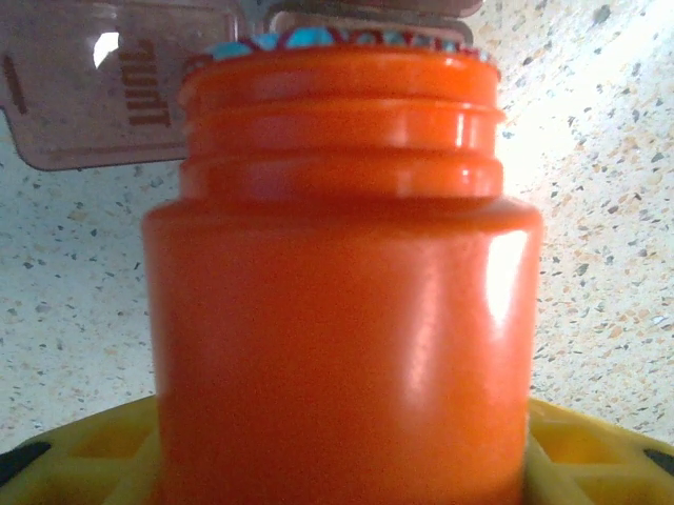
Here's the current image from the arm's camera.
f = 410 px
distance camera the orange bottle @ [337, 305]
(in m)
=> The orange bottle @ [337, 305] sits about 0.046 meters away.
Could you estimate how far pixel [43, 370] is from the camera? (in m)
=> Roughly 0.148 meters from the viewpoint.
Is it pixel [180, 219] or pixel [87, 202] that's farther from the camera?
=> pixel [87, 202]
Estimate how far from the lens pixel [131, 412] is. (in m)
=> Roughly 0.071 meters from the viewpoint.
